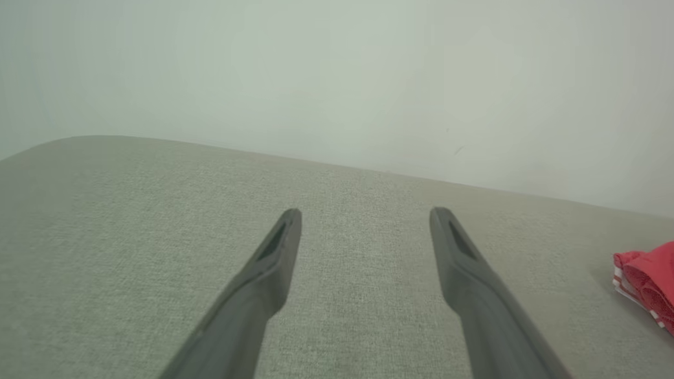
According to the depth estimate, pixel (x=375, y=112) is 54.3 centimeters from the camera.
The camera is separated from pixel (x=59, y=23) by 48.2 centimeters.
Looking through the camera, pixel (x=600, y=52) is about 48.8 centimeters away.
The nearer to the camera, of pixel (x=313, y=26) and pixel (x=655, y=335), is pixel (x=655, y=335).
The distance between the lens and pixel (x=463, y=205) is 35.3 centimeters.
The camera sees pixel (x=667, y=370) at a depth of 18.5 centimeters.
